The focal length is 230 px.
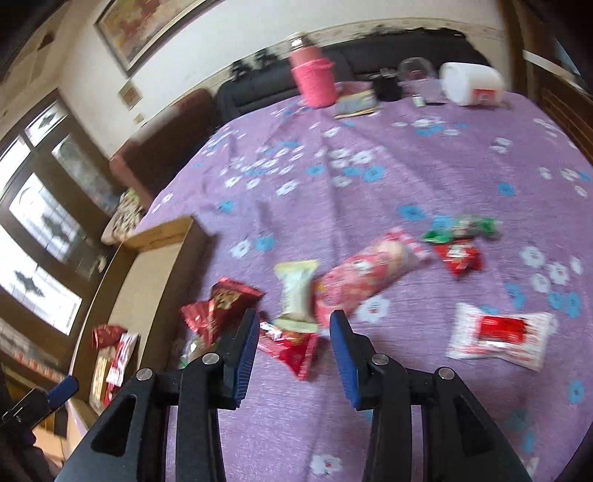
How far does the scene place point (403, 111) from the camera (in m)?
0.30

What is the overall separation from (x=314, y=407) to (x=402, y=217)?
0.560 feet

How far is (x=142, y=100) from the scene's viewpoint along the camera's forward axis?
151.5cm

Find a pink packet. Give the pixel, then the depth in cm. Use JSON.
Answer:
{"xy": [367, 271], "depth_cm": 15.5}

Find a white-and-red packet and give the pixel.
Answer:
[497, 334]

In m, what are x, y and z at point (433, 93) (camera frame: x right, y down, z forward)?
(0.269, -0.312, 0.291)

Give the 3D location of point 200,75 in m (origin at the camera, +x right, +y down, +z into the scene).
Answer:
(-0.753, -1.468, 1.304)

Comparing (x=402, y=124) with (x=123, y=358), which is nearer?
(x=123, y=358)

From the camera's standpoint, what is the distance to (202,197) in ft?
1.13

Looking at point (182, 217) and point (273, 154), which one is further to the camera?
point (273, 154)

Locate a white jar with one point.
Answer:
[471,83]

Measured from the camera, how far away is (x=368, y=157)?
0.24 meters

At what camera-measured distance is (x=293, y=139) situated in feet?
1.18

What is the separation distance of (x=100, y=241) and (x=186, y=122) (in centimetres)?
217.3

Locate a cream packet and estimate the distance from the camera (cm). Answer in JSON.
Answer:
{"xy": [297, 293], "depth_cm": 15.7}

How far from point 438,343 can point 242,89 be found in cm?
162.5

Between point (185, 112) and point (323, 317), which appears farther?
point (185, 112)

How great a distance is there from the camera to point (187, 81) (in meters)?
1.35

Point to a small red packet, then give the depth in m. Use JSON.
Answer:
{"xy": [293, 347], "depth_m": 0.145}

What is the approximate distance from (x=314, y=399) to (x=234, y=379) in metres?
0.09

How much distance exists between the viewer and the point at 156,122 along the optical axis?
3.546 feet

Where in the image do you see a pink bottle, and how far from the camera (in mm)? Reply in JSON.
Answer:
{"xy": [315, 76], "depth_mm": 355}

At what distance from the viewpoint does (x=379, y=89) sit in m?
0.33
